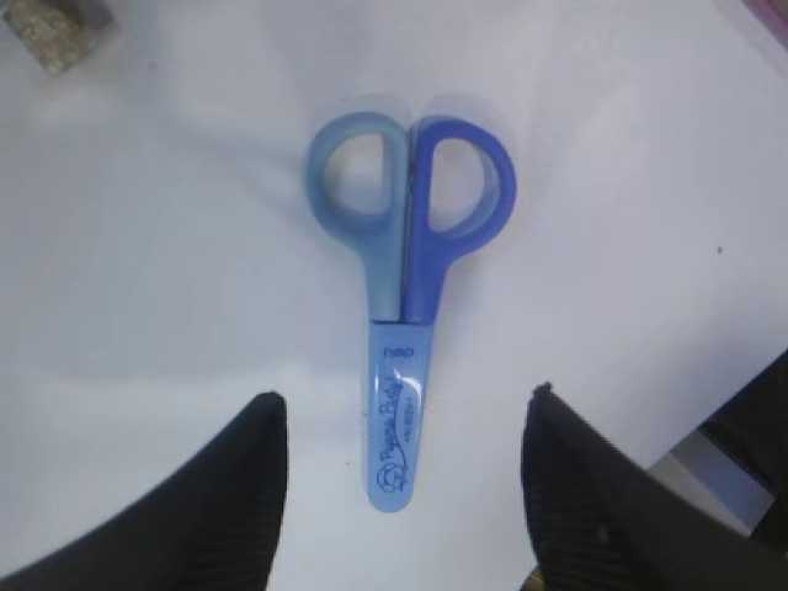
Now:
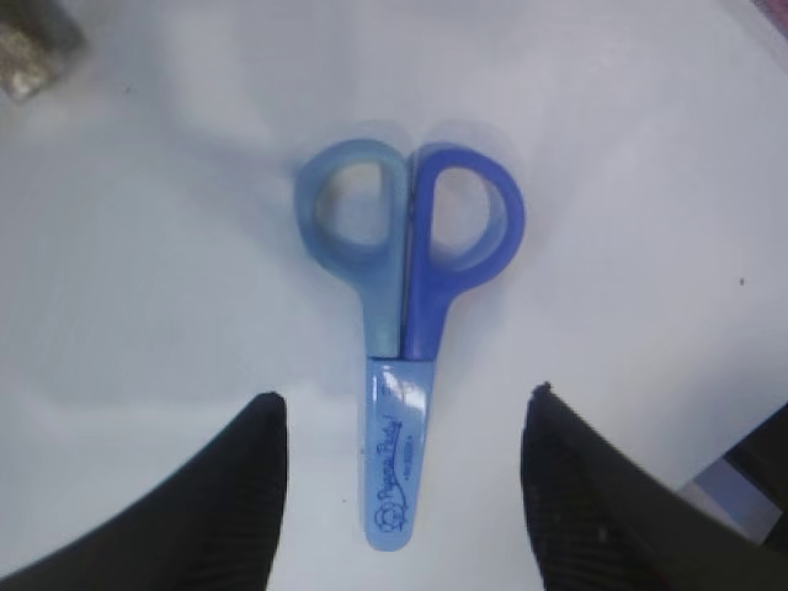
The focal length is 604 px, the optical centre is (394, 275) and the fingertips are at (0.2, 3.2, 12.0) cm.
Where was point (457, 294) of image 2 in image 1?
[454, 259]
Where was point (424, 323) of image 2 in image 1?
[423, 288]
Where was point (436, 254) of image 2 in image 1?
[434, 222]
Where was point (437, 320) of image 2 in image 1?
[436, 284]
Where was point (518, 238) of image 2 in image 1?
[510, 206]
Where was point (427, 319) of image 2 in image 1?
[426, 283]
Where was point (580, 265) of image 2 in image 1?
[568, 233]
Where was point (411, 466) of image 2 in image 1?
[411, 427]
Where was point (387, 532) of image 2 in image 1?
[388, 492]
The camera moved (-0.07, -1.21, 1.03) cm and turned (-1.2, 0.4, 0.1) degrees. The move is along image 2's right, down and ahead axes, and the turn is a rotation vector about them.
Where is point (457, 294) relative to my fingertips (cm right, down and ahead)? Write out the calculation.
Same point in image 1: (454, 259)
Lens distortion: small
Corrected for the turn = (454, 259) rotated by (1.2, -0.4, -0.1) degrees = (450, 246)
Parallax in y = 246 − 294 = -48 px
Pixels from centre = 246 − 275 = -29 px
Depth = (focal length × move down − pixels from centre × move ahead) ÷ parallax = (604 × (-1.21) − (-29) × 1.03) ÷ (-48) = (-730.84 − (-29.87)) ÷ (-48) = -700.97 ÷ (-48) = 14.6 cm
Right of the camera = (x − centre x) × depth ÷ focal length = (457 − 394) × 14.6 ÷ 604 = 1.5 cm
Down from the camera = (y − centre y) × depth ÷ focal length = (294 − 275) × 14.6 ÷ 604 = 0.5 cm
Offset = (right, down, depth) − fingertips = (1.5, 0.5, 14.6) − (0.2, 3.2, 12.0) = (1.3, -2.7, 2.6) cm
Between the fingers? no
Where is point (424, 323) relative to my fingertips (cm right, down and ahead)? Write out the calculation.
Same point in image 1: (423, 288)
Lens distortion: small
Corrected for the turn = (423, 288) rotated by (1.2, -0.4, -0.1) degrees = (419, 275)
Parallax in y = 275 − 323 = -48 px
Pixels from centre = 275 − 275 = 0 px
Depth = (focal length × move down − pixels from centre × move ahead) ÷ parallax = (604 × (-1.21) − 0 × 1.03) ÷ (-48) = (-730.84 − 0) ÷ (-48) = -730.84 ÷ (-48) = 15.2 cm
Right of the camera = (x − centre x) × depth ÷ focal length = (424 − 394) × 15.2 ÷ 604 = 0.8 cm
Down from the camera = (y − centre y) × depth ÷ focal length = (323 − 275) × 15.2 ÷ 604 = 1.2 cm
Offset = (right, down, depth) − fingertips = (0.8, 1.2, 15.2) − (0.2, 3.2, 12.0) = (0.6, -2.0, 3.2) cm
Between the fingers? no
